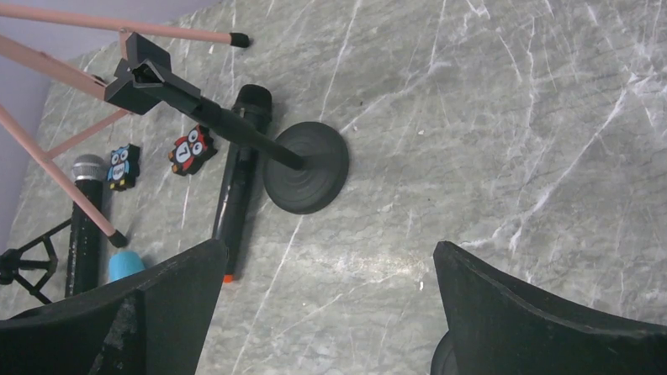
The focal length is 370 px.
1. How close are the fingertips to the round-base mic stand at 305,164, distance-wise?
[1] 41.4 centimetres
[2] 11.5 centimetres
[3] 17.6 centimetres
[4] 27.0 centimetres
4
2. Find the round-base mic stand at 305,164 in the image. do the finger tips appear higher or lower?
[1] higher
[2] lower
2
